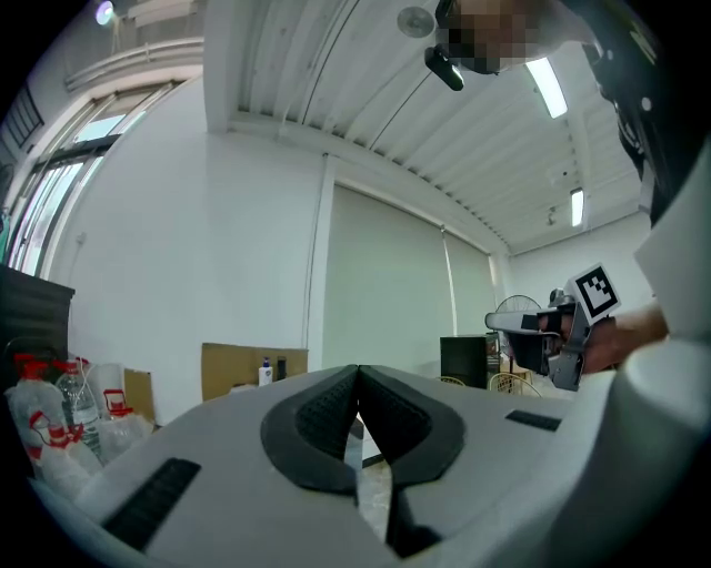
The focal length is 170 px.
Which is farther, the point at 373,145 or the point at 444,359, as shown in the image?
the point at 373,145

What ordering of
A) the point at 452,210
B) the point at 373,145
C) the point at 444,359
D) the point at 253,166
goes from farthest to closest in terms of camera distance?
the point at 452,210 > the point at 373,145 > the point at 444,359 > the point at 253,166

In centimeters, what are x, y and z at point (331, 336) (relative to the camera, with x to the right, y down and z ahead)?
(-17.2, 40.7, 120.4)

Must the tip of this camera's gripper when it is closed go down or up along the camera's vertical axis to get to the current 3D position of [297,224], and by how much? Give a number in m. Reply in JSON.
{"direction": "up", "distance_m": 0.461}

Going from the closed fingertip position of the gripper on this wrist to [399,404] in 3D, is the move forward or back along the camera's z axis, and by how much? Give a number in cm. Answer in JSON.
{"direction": "back", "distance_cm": 4.2}

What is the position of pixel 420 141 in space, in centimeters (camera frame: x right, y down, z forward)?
(66.9, -143.9, 134.8)

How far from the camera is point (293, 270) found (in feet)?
3.432

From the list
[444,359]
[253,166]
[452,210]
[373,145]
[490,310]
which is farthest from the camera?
[490,310]

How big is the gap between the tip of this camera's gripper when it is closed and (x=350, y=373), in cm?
1.8

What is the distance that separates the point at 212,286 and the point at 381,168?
71.14 inches

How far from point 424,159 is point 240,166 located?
1.826 m

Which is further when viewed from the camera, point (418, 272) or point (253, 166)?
point (418, 272)

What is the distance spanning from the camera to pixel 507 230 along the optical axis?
2.688 metres

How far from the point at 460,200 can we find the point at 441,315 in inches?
69.28

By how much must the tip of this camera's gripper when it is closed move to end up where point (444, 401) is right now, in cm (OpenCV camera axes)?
(3.2, -0.1, -5.0)

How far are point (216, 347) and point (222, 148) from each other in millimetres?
1494

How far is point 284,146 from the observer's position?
3.897 feet

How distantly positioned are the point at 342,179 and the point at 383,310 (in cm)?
135.5

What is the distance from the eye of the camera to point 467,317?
7.024ft

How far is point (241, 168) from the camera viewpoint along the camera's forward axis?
981 mm

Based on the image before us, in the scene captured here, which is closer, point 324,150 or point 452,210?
point 324,150

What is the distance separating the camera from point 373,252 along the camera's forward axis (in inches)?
61.76

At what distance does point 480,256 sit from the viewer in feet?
9.271

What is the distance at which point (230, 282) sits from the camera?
850 millimetres

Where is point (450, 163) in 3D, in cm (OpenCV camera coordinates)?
(111.4, -138.6, 155.9)

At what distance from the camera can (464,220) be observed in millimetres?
2234

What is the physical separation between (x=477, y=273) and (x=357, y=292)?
2.466m
